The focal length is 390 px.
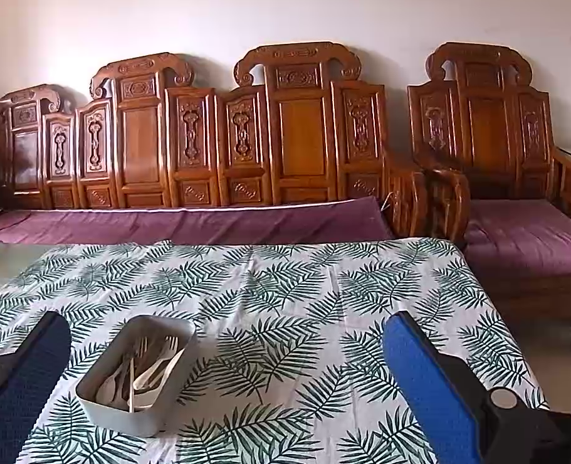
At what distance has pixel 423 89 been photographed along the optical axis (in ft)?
4.742

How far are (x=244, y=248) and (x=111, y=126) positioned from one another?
1.069 meters

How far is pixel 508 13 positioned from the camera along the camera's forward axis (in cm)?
131.0

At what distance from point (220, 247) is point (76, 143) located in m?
1.161

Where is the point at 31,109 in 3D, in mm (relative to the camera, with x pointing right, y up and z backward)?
(-1288, 627, -1599)

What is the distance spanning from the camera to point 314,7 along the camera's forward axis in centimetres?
140.1

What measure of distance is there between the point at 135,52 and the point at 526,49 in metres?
1.797

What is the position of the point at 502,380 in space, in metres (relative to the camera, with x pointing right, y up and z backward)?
(0.337, -0.225, -0.489)

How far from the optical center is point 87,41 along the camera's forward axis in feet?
4.927

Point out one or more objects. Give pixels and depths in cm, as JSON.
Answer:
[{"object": "tin", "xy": [136, 374], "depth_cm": 52.7}]

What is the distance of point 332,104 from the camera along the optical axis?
148.5cm

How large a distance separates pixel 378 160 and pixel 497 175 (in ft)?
1.754

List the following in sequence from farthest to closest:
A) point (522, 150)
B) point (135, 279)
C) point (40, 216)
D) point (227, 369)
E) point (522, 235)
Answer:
point (40, 216) → point (522, 150) → point (522, 235) → point (135, 279) → point (227, 369)

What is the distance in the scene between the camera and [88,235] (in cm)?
134.3

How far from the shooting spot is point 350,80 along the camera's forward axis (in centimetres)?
145.8

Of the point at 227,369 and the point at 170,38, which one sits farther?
the point at 170,38

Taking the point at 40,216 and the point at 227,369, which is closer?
the point at 227,369

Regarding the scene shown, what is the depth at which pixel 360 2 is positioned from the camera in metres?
1.377
